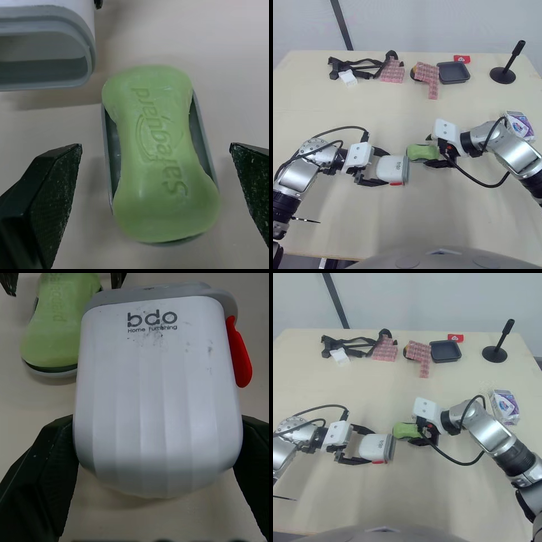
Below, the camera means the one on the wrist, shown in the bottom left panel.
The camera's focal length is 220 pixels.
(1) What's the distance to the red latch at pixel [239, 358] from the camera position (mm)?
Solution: That's 94 mm.
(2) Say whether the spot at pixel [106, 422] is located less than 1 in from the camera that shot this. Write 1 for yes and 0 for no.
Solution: 0
